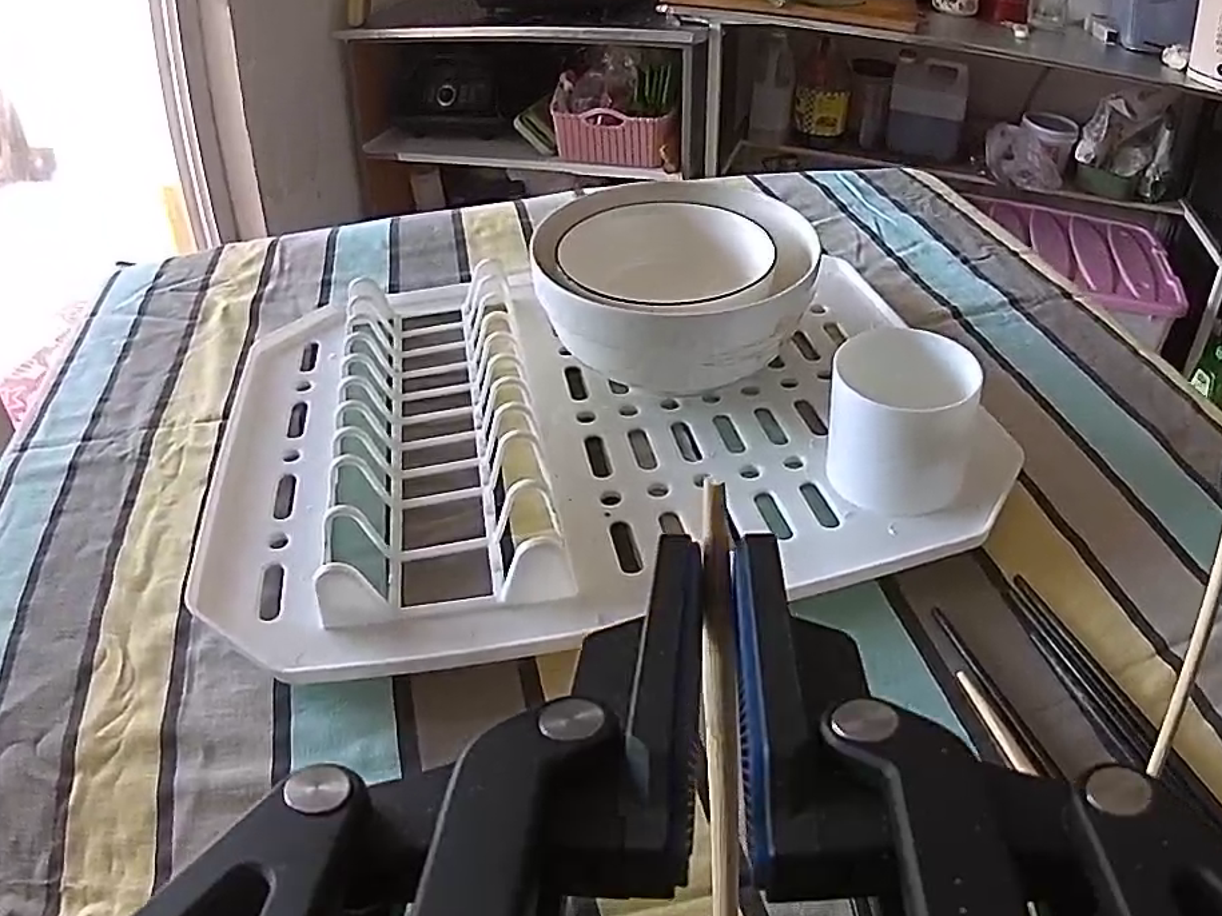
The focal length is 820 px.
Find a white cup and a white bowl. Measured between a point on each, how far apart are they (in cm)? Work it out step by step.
White cup: pixel (876, 414), depth: about 34.1 cm
White bowl: pixel (705, 306), depth: about 39.1 cm
Difference across the image: about 8.7 cm
Depth difference = 39.1 - 34.1 = 5.0 cm
Distance = sqrt(difference across the image^2 + depth difference^2) = sqrt(8.7^2 + 5.0^2) = 10.0 cm
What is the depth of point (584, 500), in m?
0.376
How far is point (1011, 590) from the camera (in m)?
0.343
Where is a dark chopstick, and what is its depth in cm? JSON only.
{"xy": [1016, 728], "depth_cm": 27.9}
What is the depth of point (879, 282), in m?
0.576
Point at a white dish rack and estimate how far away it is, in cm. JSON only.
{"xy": [432, 493], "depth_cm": 37.2}
